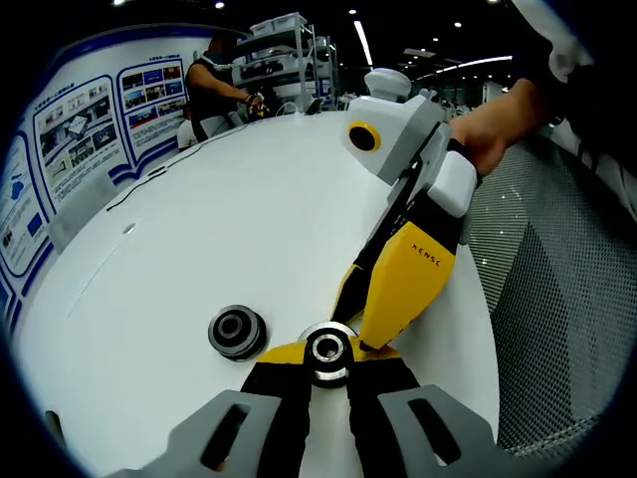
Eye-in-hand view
The z-distance from the camera to the metal wheel at (x=328, y=349) is 124 mm.
In this photo, of the free wheel at (x=237, y=332) and the point at (x=156, y=306), the one closer to the camera is the free wheel at (x=237, y=332).
From the viewpoint of this photo, the point at (x=318, y=298) is 173 mm away.
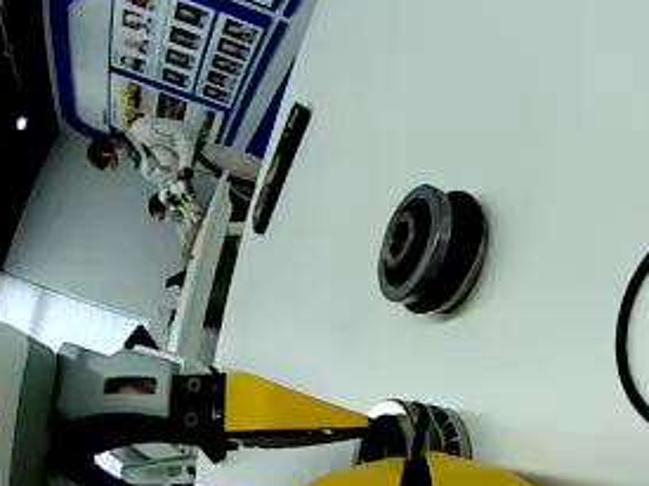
The z-distance from the camera to the point at (x=385, y=116) is 294 mm.
In this photo, of the point at (x=296, y=300) and the point at (x=53, y=399), the one closer to the camera is the point at (x=53, y=399).
From the viewpoint of this photo, the point at (x=227, y=130) is 3893 mm away.
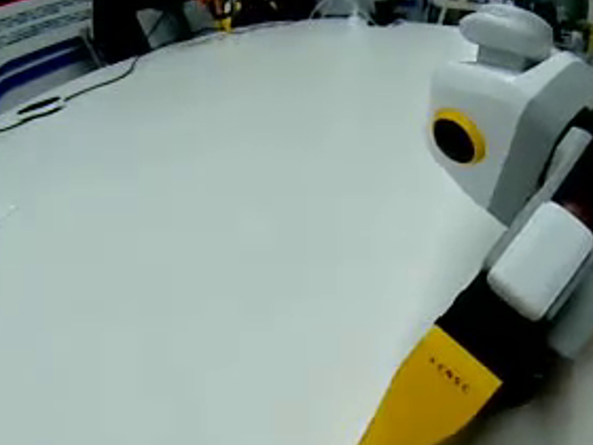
The z-distance from the camera to the point at (x=37, y=130) is 633 mm.
In this photo, of the point at (x=178, y=289) and the point at (x=433, y=145), the one closer to the camera is the point at (x=433, y=145).
From the viewpoint of this photo, the point at (x=75, y=270) is 269 mm away.
